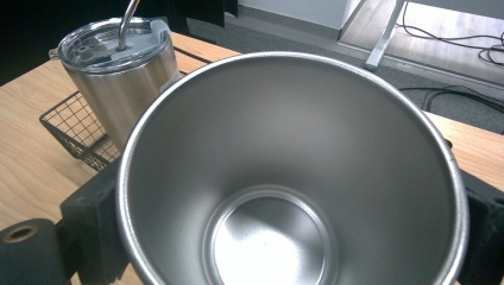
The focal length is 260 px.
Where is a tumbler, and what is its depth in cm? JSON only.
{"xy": [118, 65], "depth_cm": 19.2}
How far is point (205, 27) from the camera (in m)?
1.86
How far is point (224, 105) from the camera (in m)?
0.09
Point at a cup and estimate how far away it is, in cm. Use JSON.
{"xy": [285, 178], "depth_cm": 11.0}
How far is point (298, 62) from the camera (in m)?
0.08
